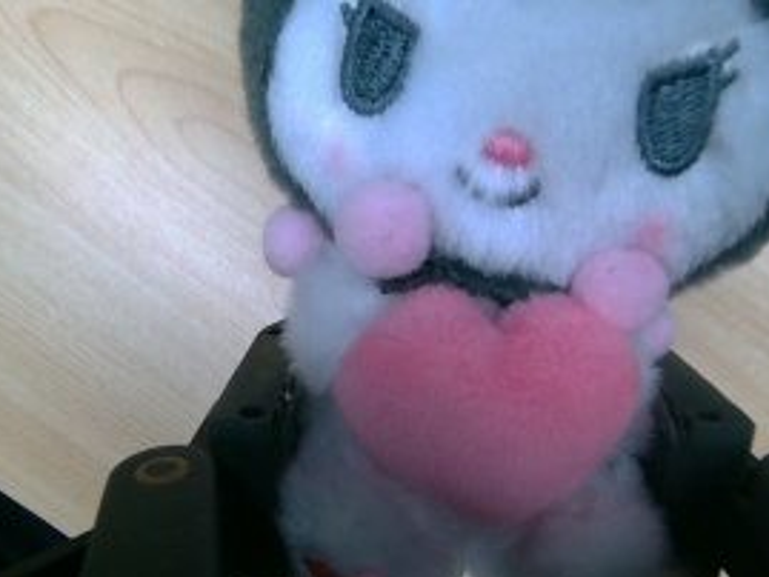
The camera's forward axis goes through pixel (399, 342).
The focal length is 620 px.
Where would the pink heart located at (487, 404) be in the camera's coordinate system (x right, y down, z forward)? Give x, y, z in inches.
Answer: [0.4, 0.3, 2.7]
What are the camera-frame x, y, z coordinates of the small plush toy, in inches? The axes are x right, y down, z forward.
Answer: [0.6, -0.8, 2.6]
